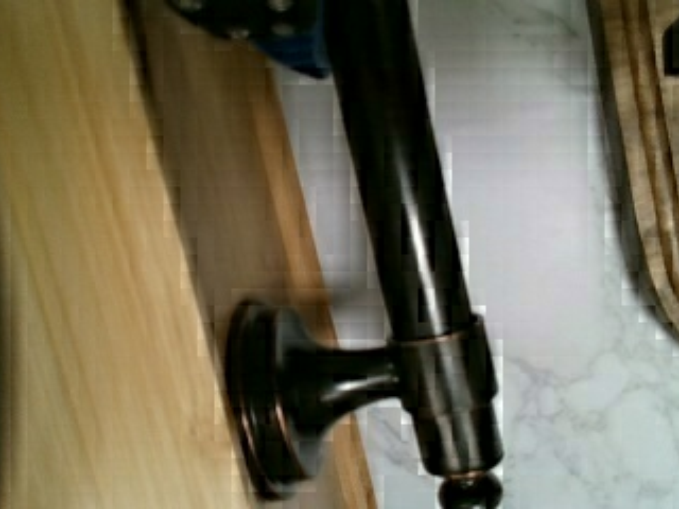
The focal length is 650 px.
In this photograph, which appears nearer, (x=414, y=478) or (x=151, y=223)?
(x=151, y=223)

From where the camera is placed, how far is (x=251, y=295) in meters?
0.175

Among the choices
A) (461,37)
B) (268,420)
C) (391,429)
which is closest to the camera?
(268,420)

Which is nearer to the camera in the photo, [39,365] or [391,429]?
[39,365]

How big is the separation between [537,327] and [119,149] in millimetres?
173

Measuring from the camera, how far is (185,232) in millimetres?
125

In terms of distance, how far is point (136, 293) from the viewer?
0.124 meters

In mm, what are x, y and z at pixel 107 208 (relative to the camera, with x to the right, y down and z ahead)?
(-42, -8, 122)

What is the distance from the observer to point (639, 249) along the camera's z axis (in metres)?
0.220

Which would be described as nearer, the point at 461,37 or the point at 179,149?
the point at 179,149

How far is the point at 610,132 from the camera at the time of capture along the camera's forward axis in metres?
0.227

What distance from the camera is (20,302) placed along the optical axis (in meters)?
0.126

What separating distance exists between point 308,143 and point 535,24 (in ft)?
0.299

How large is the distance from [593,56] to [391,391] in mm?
142

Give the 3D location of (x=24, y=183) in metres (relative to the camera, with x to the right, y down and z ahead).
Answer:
(-0.058, -0.013, 0.123)

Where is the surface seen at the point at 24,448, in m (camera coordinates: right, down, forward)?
(-0.061, 0.038, 0.130)

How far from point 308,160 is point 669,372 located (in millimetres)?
155

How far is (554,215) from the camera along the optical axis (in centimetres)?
23.6

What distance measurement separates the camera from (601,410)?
0.800ft

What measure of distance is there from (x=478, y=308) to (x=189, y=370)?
0.474ft

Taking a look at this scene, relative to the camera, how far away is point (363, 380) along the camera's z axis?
0.163 m

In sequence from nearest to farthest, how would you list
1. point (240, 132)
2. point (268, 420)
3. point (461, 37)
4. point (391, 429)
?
point (268, 420) < point (240, 132) < point (461, 37) < point (391, 429)
